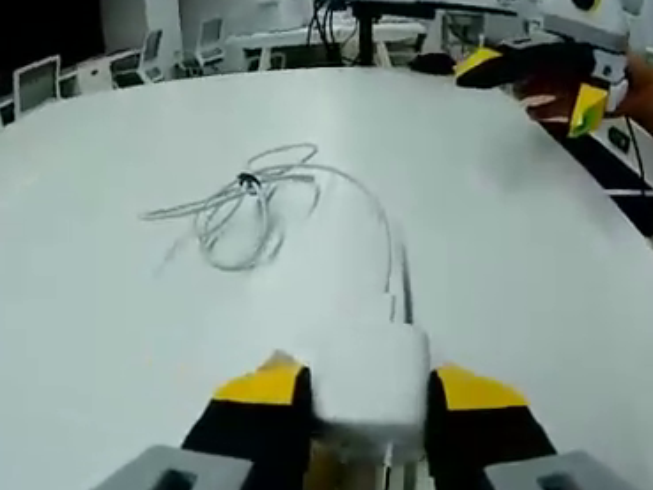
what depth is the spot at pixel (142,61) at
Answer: roughly 2674 mm
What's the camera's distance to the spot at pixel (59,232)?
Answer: roughly 248 mm
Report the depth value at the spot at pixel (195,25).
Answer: roughly 3967 mm
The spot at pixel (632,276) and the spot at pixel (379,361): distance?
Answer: roughly 163 mm
